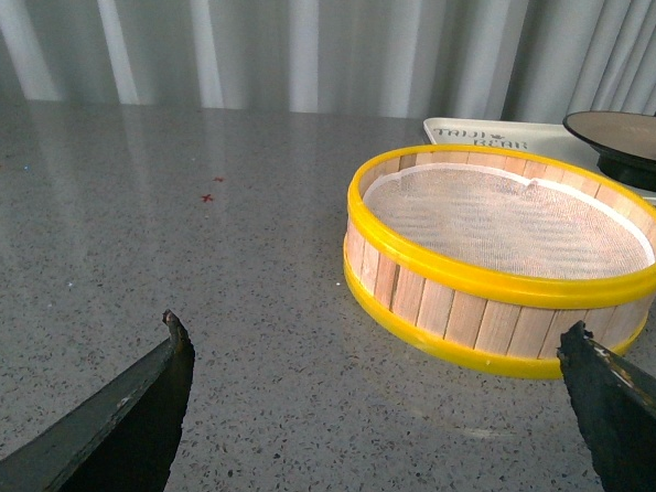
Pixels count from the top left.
Say the depth of the surface at 232,480. Use inches. A rough figure will do. Leave out the unit. -> 8
Does the surface at 148,332 or the surface at 509,210 sit farther from the camera? -> surface at 509,210
Is the surface at 357,292 nearer than 8 inches to the camera or not? -> nope
Work out how much farther the surface at 616,174 lies from the camera than the surface at 458,404 does. Use inches. A rough figure will do. Leave out the unit. -> 11
dist the surface at 232,480 to the surface at 616,174? Use inches. A rough figure will do. Leave out the unit. -> 21
Say the depth of the surface at 243,27. Use inches. A rough figure will do. Leave out the unit. -> 27
